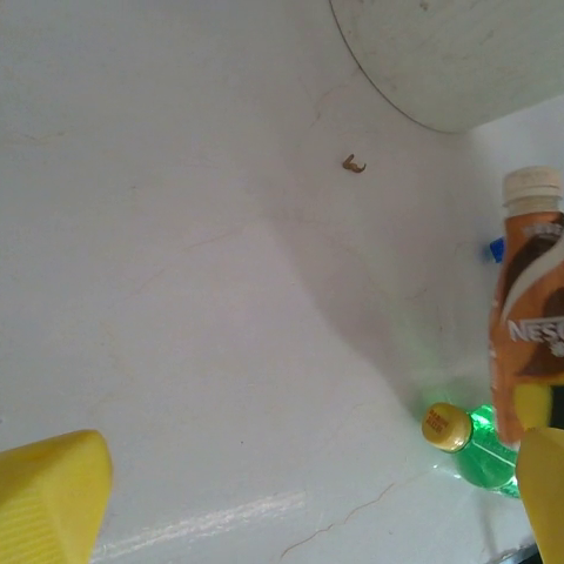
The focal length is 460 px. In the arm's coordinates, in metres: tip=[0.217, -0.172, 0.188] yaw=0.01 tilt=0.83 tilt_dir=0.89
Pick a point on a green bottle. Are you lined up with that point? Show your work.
Green bottle: at (467, 435)
Spot straight below the gripper: (119, 397)
Offset right in the picture ≈ 0.217 m
Offset up in the picture ≈ -0.035 m
Picture right, in the arm's axes = (cos(yaw), sin(yaw)) = (cos(0.01), sin(0.01)) = (1.000, 0.010)
Picture up, in the arm's axes = (-sin(yaw), cos(yaw)) = (-0.010, 1.000)
Move = offset right × picture right + offset up × picture up = 0.217 × (1.000, 0.010) + (-0.035) × (-0.010, 1.000) = (0.217, -0.033) m
Goal = tip + move = (0.217, -0.172) + (0.217, -0.033) = (0.434, -0.205) m
Length of the move = √(0.217² + (-0.033)²) = 0.219 m
Lined up (within 0.02 m)? 0.219 ≥ 0.02, so no
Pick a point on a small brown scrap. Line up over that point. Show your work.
Small brown scrap: at (347, 163)
Spot straight below the gripper: (119, 397)
Offset right in the picture ≈ 0.147 m
Offset up in the picture ≈ 0.156 m
Picture right, in the arm's axes = (cos(yaw), sin(yaw)) = (cos(0.01), sin(0.01)) = (1.000, 0.010)
Picture up, in the arm's axes = (-sin(yaw), cos(yaw)) = (-0.010, 1.000)
Move = offset right × picture right + offset up × picture up = 0.147 × (1.000, 0.010) + 0.156 × (-0.010, 1.000) = (0.145, 0.157) m
Goal = tip + move = (0.217, -0.172) + (0.145, 0.157) = (0.362, -0.015) m
Length of the move = √(0.145² + 0.157²) = 0.214 m
Already lined up (within 0.02 m)? 0.214 ≥ 0.02, so no
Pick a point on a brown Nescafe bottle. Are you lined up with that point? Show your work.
Brown Nescafe bottle: at (543, 328)
Spot straight below the gripper: (119, 397)
Offset right in the picture ≈ 0.193 m
Offset up in the picture ≈ 0.033 m
Picture right, in the arm's axes = (cos(yaw), sin(yaw)) = (cos(0.01), sin(0.01)) = (1.000, 0.010)
Picture up, in the arm's axes = (-sin(yaw), cos(yaw)) = (-0.010, 1.000)
Move = offset right × picture right + offset up × picture up = 0.193 × (1.000, 0.010) + 0.033 × (-0.010, 1.000) = (0.193, 0.035) m
Goal = tip + move = (0.217, -0.172) + (0.193, 0.035) = (0.410, -0.137) m
Length of the move = √(0.193² + 0.035²) = 0.196 m
Lined up (within 0.02 m)? 0.196 ≥ 0.02, so no
